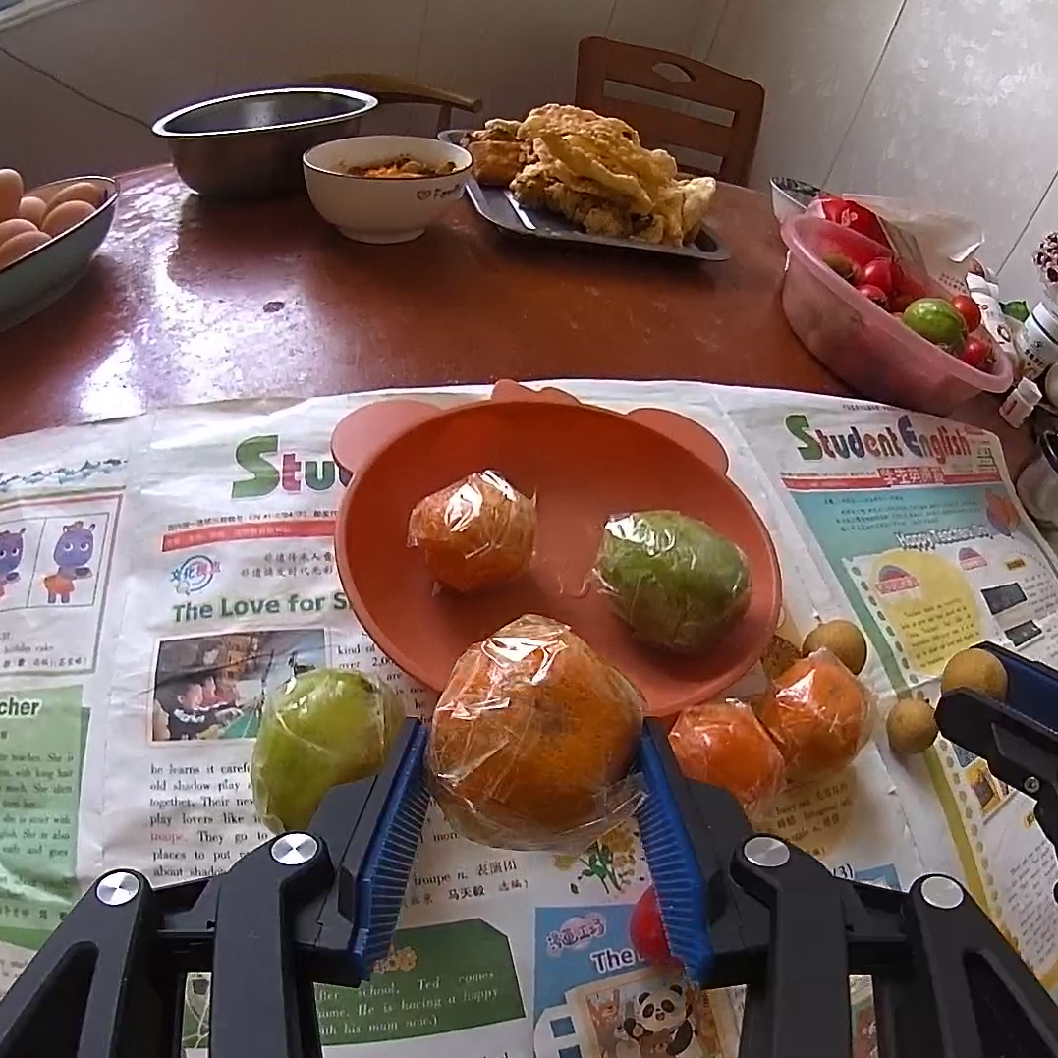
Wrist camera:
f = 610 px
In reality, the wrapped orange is 36 millimetres wide.
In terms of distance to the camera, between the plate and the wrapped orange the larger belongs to the plate.
